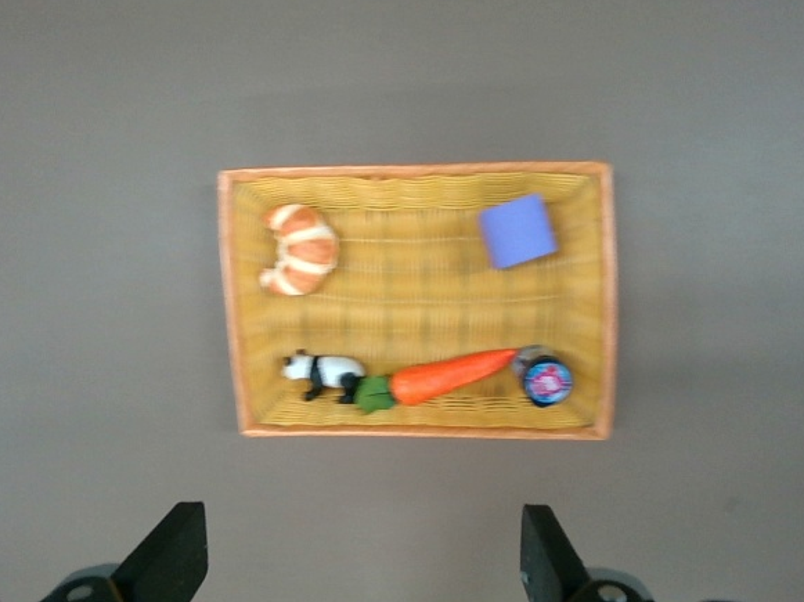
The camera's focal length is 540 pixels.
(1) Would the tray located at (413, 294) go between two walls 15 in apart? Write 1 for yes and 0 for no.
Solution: 1
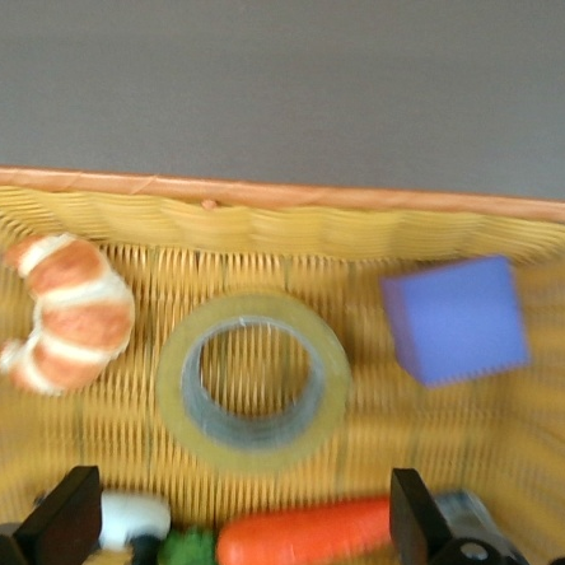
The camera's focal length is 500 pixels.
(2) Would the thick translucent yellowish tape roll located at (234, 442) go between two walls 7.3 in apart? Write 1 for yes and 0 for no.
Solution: 1
